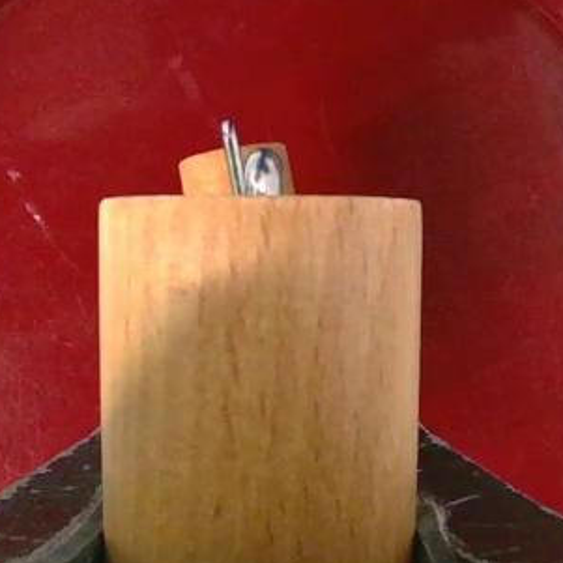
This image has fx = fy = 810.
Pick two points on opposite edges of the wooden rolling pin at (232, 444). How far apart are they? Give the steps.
Actual size ≈ 3.3 cm
Endpoints: (103, 444), (414, 444)
Size in pixels = 414 − 103 = 311 px
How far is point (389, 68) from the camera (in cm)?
27.2
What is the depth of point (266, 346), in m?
0.078
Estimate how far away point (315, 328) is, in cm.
7.9
